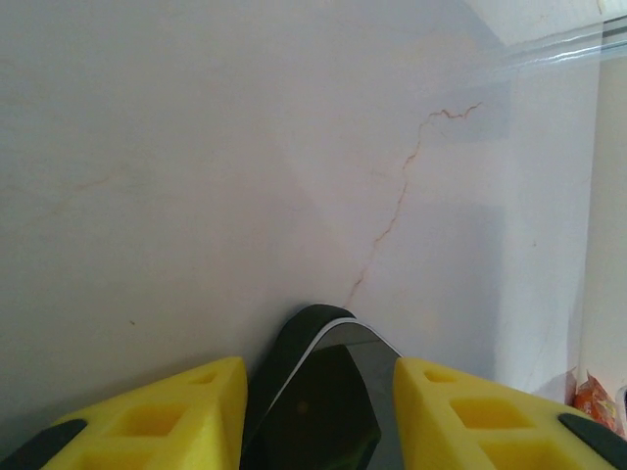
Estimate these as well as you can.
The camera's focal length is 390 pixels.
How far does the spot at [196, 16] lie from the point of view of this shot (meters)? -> 0.085 m
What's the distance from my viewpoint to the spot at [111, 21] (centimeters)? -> 7.3 cm
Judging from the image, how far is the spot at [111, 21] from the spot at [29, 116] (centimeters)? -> 2.4 cm
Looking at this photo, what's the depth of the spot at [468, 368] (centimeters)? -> 22.1 cm
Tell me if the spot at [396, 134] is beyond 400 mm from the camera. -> No
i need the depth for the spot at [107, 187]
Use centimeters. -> 7.4 cm
